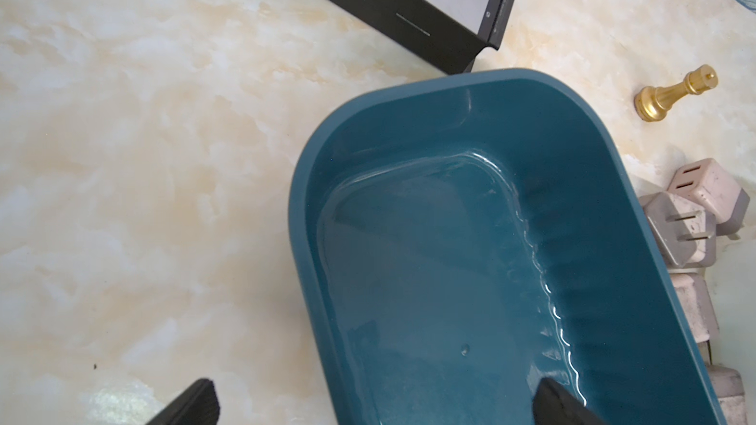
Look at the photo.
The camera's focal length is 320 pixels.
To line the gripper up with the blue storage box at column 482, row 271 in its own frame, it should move 6 centimetres right and 3 centimetres down.
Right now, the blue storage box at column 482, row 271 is 12 centimetres from the gripper tips.
